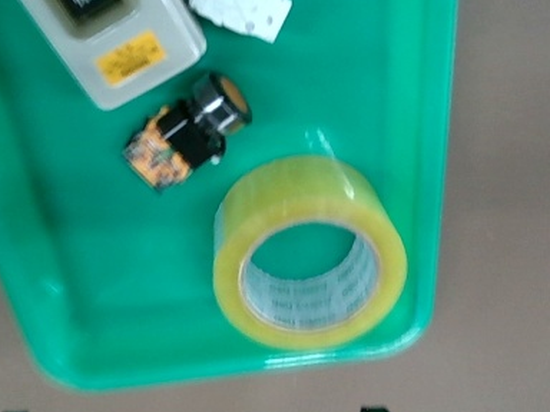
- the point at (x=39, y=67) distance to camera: 0.29 m
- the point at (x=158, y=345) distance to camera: 0.38 m
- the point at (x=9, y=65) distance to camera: 0.29 m
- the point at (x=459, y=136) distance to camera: 0.34 m
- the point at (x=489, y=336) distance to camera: 0.43 m
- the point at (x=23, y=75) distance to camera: 0.29 m
